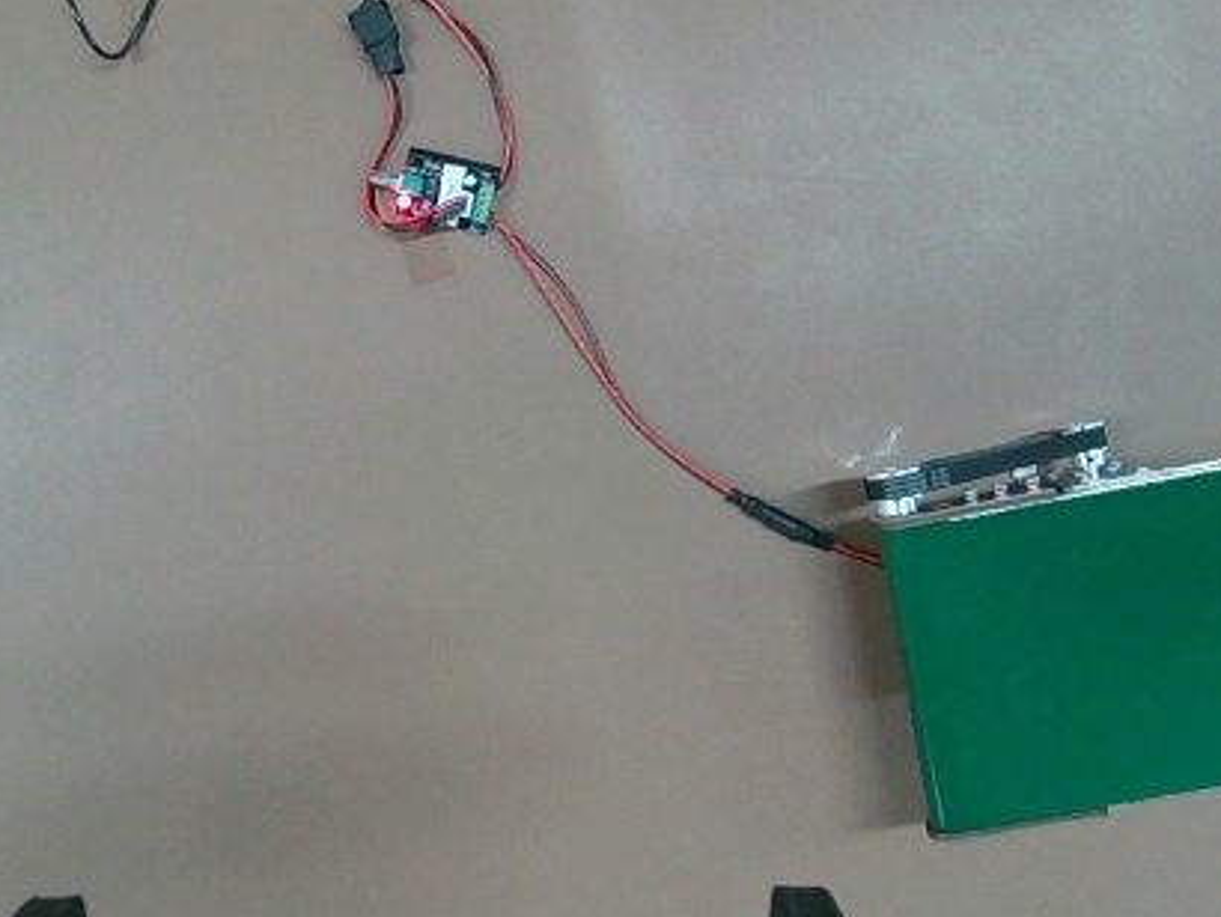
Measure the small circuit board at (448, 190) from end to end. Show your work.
Physical size ≈ 5.1 cm
Opposite edges: (399, 179), (495, 201)
Size in pixels = √((495 - 399)² + (201 - 179)²) = 98 px
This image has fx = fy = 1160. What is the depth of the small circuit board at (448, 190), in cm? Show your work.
Depth = focal length × physical size / size in pixels = 1160 × 5.1 / 98 = 60.4 cm
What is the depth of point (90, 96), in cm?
60.8
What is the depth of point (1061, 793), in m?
0.540
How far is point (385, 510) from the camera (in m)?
0.620
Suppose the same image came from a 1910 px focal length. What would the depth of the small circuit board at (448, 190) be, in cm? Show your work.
Depth = focal length × physical size / size in pixels = 1910 × 5.1 / 98 = 99.4 cm
